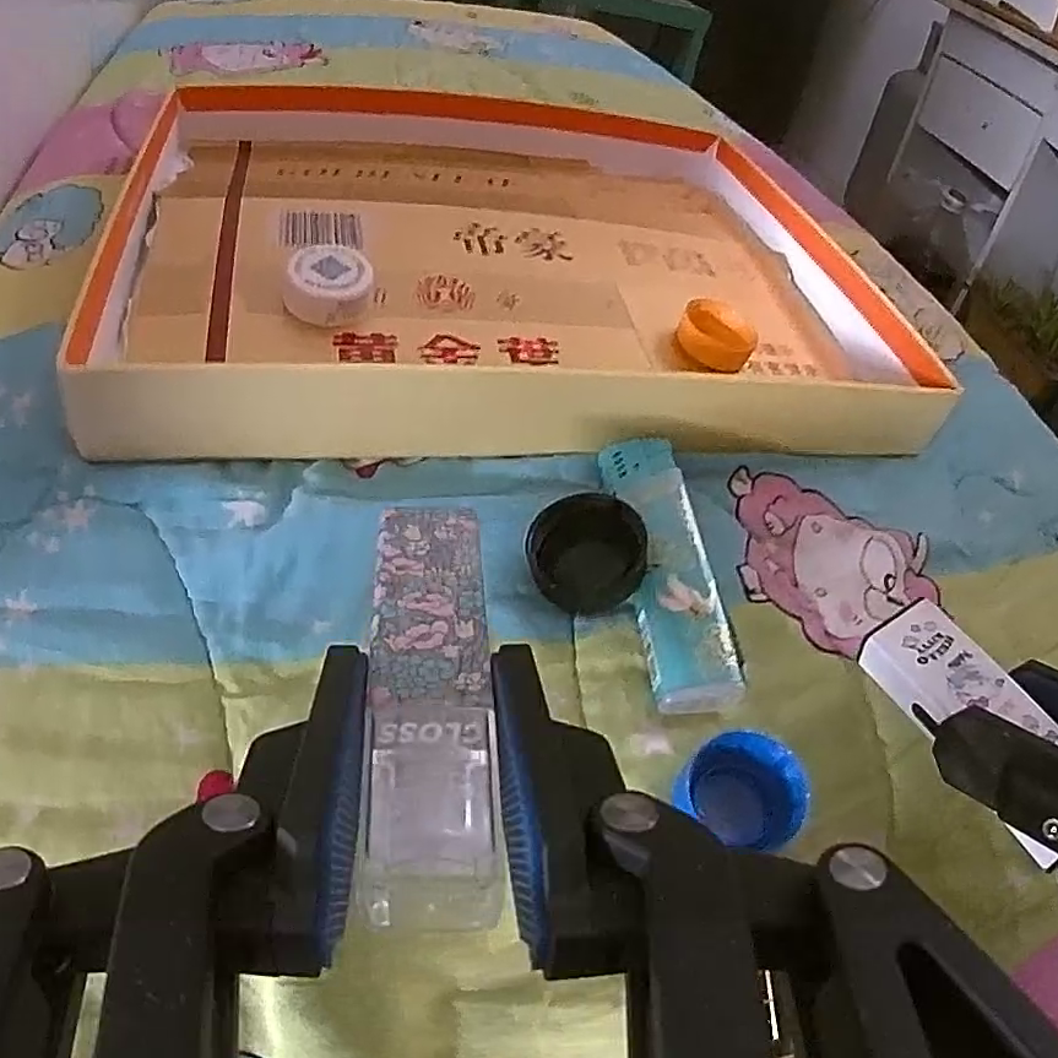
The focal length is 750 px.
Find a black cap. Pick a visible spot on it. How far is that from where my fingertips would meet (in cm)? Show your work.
Where the fingertips would meet: at (429, 668), depth ~ 13.1 cm
Black cap: at (587, 554), depth ~ 18.2 cm
Ahead = object depth - fingertip depth = 18.2 - 13.1 = 5.1 cm
Right of the fingertips ~ 3.9 cm
Down from the fingertips ~ -1.4 cm
Total distance = sqrt(ahead**2 + right**2 + down**2) = sqrt(5.1**2 + 3.9**2 + (-1.4)**2) = 6.6 cm
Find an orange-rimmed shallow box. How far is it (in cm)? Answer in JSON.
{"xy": [504, 421], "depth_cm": 20.3}
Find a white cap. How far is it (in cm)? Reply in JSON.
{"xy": [327, 282], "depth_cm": 23.7}
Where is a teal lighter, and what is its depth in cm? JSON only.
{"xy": [673, 584], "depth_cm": 18.0}
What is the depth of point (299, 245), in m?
0.268
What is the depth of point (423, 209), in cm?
29.6
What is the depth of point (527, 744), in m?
0.089
